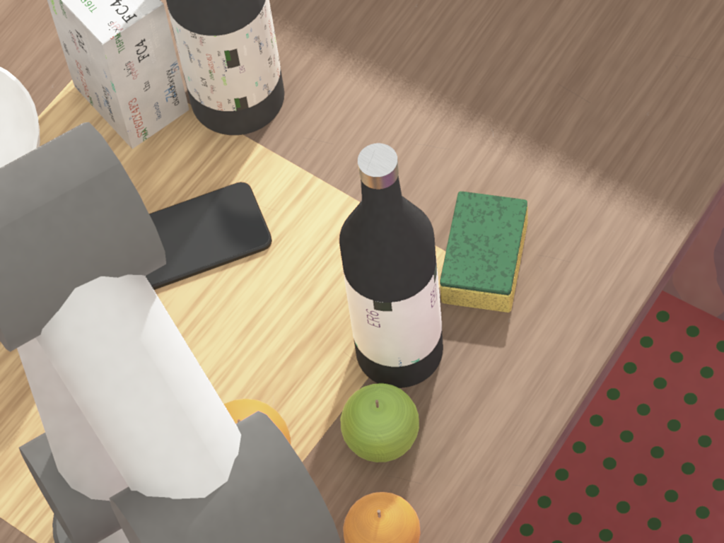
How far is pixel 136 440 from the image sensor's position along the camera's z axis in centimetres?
127.6

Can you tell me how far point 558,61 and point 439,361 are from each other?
0.334 metres

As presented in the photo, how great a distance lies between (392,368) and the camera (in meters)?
1.888

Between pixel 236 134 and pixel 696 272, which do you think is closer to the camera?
pixel 236 134

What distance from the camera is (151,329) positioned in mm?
1274

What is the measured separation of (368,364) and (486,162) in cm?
24.3

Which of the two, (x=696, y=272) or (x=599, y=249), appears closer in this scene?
(x=599, y=249)

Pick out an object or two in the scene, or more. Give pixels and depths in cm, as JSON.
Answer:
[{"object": "bottle", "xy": [391, 277], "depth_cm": 175.7}]

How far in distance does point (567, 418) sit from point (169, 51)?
1.576 feet

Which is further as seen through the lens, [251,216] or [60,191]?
[251,216]

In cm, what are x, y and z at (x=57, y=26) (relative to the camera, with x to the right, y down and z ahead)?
(-27.3, -22.0, 201.3)

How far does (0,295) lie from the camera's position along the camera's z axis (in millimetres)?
1234

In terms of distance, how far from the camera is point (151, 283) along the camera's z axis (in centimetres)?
197.9

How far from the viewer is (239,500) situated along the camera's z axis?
1.282m

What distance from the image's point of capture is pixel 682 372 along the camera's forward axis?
2721 millimetres

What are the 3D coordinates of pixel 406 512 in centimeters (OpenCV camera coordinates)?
(3.6, 19.4, 180.6)

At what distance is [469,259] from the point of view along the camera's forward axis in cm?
193.6

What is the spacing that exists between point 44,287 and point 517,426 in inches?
28.79
